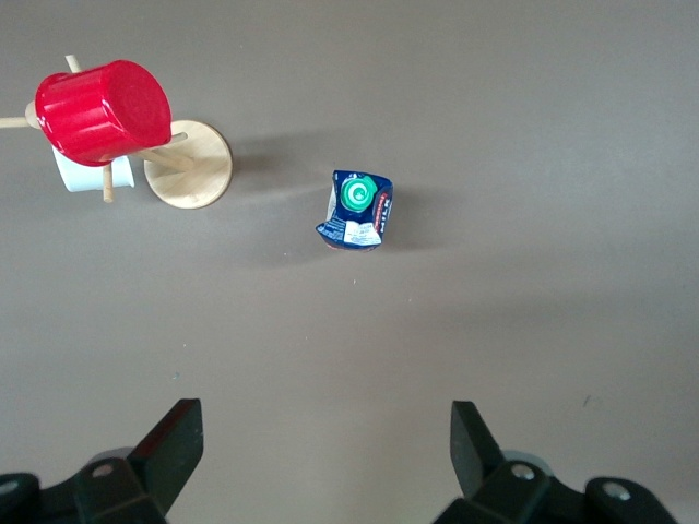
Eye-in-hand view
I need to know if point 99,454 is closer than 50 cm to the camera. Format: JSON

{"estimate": false}

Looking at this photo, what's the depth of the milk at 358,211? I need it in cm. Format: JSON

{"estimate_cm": 41.7}

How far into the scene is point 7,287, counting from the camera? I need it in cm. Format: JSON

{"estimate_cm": 63.1}

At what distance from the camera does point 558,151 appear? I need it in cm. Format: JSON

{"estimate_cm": 59.7}

